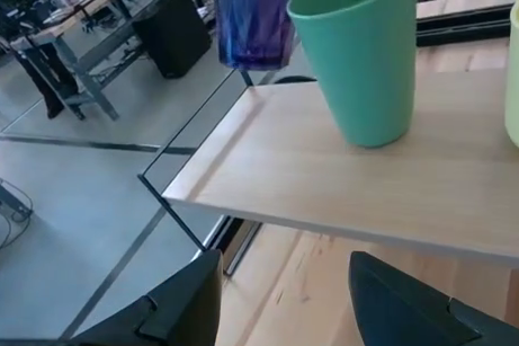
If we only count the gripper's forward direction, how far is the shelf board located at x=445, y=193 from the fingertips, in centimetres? The axial distance from the jaws to the shelf board located at x=445, y=193 is 14.1 centimetres.
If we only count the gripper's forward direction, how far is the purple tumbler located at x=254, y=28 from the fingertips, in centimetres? The axial distance from the jaws to the purple tumbler located at x=254, y=28 is 21.3 centimetres.
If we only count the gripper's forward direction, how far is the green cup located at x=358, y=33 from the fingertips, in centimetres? The axial distance from the jaws to the green cup located at x=358, y=33 is 15.0 centimetres.
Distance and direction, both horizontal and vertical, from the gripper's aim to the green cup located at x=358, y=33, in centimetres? The sideways and vertical offset from the gripper's axis to the green cup located at x=358, y=33 is 5.0 centimetres right and 7.9 centimetres up.
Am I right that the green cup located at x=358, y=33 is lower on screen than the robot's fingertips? No.
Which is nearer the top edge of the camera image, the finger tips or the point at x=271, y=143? The point at x=271, y=143 is closer to the top edge than the finger tips.
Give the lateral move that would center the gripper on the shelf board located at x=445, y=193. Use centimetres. To line the gripper up with the shelf board located at x=445, y=193, it needs to move 11.7 centimetres right.
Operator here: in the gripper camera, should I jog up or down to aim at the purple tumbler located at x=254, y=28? In the camera picture, the jaws need to travel toward the purple tumbler located at x=254, y=28 by going up.
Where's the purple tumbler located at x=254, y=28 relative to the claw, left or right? Relative to the end effector, the purple tumbler located at x=254, y=28 falls on the left.
